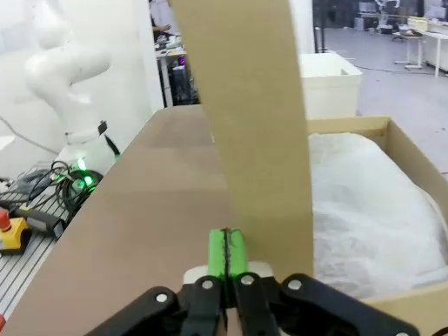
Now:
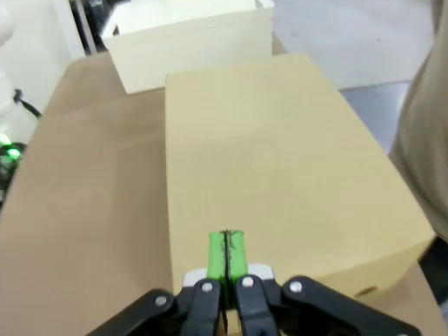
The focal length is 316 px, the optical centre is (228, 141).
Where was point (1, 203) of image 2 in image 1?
[64, 223]
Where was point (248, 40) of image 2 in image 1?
[334, 104]
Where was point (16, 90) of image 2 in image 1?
[102, 122]
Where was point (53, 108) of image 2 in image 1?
[140, 141]
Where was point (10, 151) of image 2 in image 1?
[83, 178]
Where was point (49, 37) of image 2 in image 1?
[131, 87]
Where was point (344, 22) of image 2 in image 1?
[413, 110]
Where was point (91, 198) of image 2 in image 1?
[172, 224]
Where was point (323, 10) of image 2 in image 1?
[392, 98]
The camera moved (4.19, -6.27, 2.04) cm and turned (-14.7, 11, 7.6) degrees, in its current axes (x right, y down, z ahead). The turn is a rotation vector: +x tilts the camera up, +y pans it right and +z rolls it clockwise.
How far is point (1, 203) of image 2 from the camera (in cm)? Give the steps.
Same point in image 1: (64, 223)
Lens distortion: too large to triangulate
Depth by eye ≈ 60.7 cm
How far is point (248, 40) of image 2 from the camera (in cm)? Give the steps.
Same point in image 1: (334, 104)
Lens distortion: too large to triangulate
Depth by eye ≈ 62.4 cm
